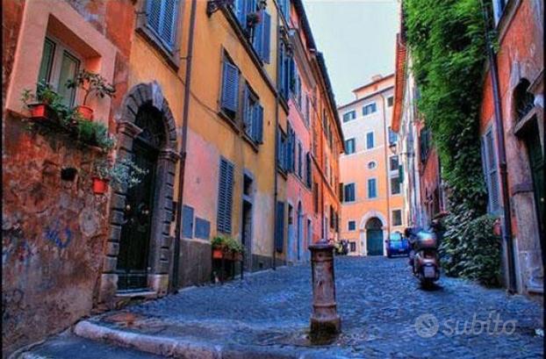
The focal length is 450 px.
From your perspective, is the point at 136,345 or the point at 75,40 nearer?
the point at 136,345

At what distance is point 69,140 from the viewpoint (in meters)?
4.94

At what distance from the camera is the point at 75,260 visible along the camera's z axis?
509cm

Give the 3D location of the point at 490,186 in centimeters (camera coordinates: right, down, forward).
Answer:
(378, 12, 779)

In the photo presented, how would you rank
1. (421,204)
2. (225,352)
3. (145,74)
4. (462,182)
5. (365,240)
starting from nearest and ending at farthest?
(225,352), (145,74), (462,182), (421,204), (365,240)

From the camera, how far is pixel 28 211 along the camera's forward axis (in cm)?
438

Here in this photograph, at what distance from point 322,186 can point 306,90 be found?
625 centimetres

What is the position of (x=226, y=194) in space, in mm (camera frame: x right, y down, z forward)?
(-1063, 338, 10133)

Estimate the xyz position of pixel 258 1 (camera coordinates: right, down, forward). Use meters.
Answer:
(-0.44, -5.37, 13.50)

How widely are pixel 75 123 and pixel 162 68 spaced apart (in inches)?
112

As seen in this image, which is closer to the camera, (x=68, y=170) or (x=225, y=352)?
(x=225, y=352)

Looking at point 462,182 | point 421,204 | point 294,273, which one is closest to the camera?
point 462,182

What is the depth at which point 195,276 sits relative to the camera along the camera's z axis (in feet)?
27.3

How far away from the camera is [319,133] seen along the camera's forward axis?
2575 centimetres

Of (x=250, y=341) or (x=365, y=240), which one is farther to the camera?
(x=365, y=240)

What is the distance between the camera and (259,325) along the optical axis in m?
4.94

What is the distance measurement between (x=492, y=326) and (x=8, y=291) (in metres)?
4.63

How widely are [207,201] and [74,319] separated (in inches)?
170

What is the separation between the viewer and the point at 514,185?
650 centimetres

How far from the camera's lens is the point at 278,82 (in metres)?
15.9

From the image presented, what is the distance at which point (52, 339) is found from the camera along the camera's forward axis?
4.60 m

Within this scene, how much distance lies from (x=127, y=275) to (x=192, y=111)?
343 centimetres

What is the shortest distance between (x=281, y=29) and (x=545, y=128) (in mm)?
15974
